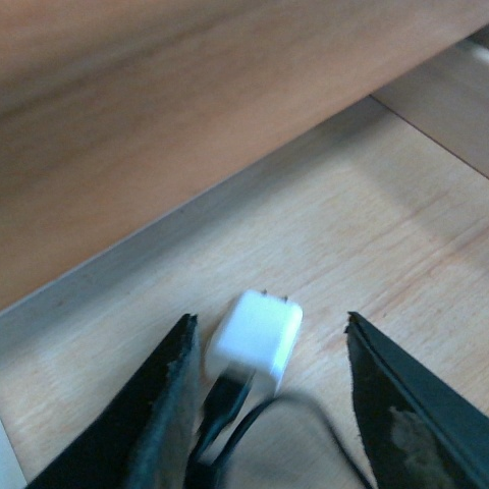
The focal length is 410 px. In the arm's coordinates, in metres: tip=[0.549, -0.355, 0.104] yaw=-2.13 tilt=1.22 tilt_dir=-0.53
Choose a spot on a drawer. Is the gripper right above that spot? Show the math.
Drawer: pixel (404, 213)
Spot straight below the gripper: (258, 458)
Error right in the picture ≈ 0.106 m
Error up in the picture ≈ 0.149 m
Picture right, in the arm's axes = (cos(yaw), sin(yaw)) = (cos(-2.13), sin(-2.13)) = (-0.531, -0.848)
Picture up, in the arm's axes = (-sin(yaw), cos(yaw)) = (0.848, -0.531)
Move = error right × picture right + error up × picture up = 0.106 × (-0.531, -0.848) + 0.149 × (0.848, -0.531) = (0.070, -0.169) m
New position = tip + move = (0.549, -0.355) + (0.070, -0.169) = (0.619, -0.524) m
Length of the move = √(0.070² + (-0.169)²) = 0.183 m
Lined up (within 0.02 m)? 0.183 ≥ 0.02, so no
